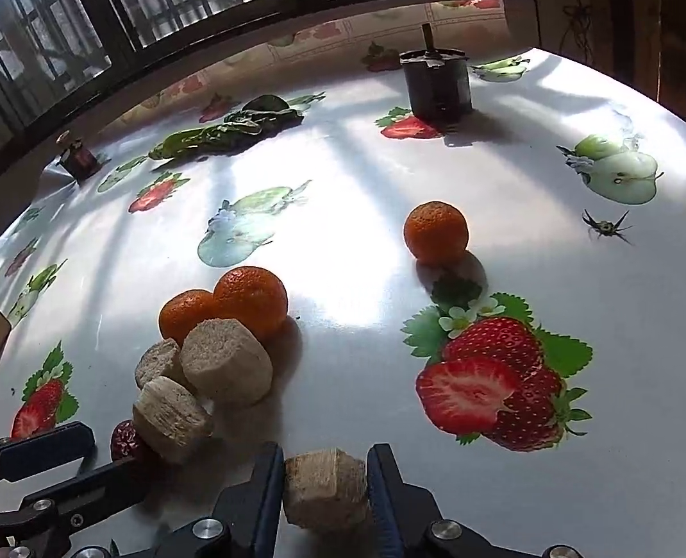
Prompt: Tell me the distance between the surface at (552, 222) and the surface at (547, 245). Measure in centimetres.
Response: I'd say 2 centimetres.

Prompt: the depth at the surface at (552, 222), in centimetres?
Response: Close to 20 centimetres.

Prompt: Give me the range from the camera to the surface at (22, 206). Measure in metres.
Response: Estimated at 1.34 metres.

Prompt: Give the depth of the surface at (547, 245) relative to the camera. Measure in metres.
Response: Roughly 0.19 metres from the viewpoint.

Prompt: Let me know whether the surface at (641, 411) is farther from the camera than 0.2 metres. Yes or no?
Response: no

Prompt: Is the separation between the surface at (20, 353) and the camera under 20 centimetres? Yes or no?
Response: no

